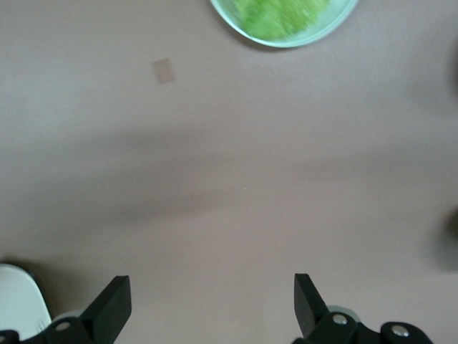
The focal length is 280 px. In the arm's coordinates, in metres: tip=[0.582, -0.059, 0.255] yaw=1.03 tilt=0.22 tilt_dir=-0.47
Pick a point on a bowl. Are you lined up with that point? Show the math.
Bowl: pixel (338, 11)
Spot straight below the gripper: (220, 164)
Error right in the image ≈ 0.150 m
Error up in the image ≈ 0.196 m
Image right, in the arm's axes = (cos(yaw), sin(yaw)) = (cos(1.03), sin(1.03)) = (0.515, 0.857)
Image up, in the arm's axes = (-sin(yaw), cos(yaw)) = (-0.857, 0.515)
Move = error right × image right + error up × image up = 0.150 × (0.515, 0.857) + 0.196 × (-0.857, 0.515) = (-0.091, 0.229) m
New position = tip + move = (0.582, -0.059) + (-0.091, 0.229) = (0.491, 0.170) m
Distance to move = √((-0.091)² + 0.229²) = 0.246 m
Lined up (within 0.02 m)? 0.246 ≥ 0.02, so no
